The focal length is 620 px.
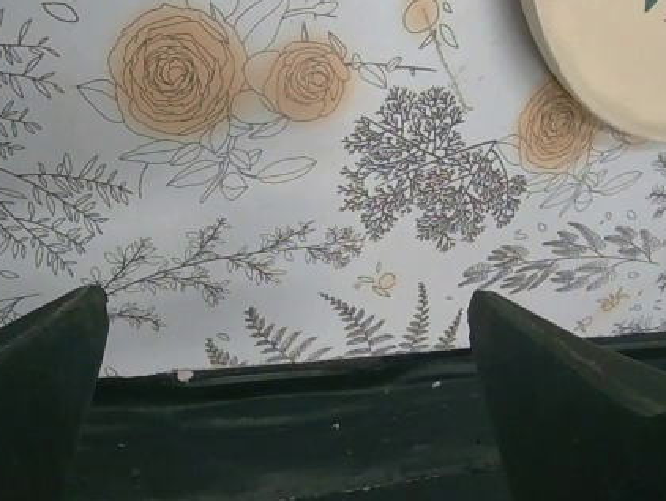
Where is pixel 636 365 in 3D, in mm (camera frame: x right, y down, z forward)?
(48, 18, 102)

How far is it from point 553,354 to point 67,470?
0.097m

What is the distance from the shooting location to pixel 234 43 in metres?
0.181

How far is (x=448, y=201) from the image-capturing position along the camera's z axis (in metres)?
0.241

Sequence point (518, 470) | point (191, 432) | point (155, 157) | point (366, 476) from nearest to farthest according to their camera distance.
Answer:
point (518, 470) → point (155, 157) → point (191, 432) → point (366, 476)

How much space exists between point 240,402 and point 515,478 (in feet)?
0.509

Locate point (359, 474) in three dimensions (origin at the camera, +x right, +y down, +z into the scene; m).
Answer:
(0.012, 0.110, 0.308)

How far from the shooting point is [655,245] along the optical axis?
29.9 centimetres

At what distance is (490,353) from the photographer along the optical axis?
0.456ft

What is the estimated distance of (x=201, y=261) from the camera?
21.5 cm

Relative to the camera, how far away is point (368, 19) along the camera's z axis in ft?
0.632

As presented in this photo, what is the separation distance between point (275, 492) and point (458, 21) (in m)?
0.219

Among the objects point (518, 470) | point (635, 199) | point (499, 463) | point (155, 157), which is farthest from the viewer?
point (499, 463)

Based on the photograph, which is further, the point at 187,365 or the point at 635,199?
the point at 635,199

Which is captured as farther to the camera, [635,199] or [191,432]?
[635,199]

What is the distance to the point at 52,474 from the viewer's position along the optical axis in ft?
0.386

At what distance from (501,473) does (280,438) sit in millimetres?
141

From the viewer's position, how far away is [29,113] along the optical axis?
170mm

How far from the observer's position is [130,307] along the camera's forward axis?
214mm

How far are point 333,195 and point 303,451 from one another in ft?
0.429

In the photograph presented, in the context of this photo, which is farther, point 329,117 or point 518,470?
point 329,117

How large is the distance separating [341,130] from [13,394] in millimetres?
138

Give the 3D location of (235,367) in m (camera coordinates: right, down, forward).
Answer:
(-0.039, 0.046, 0.246)
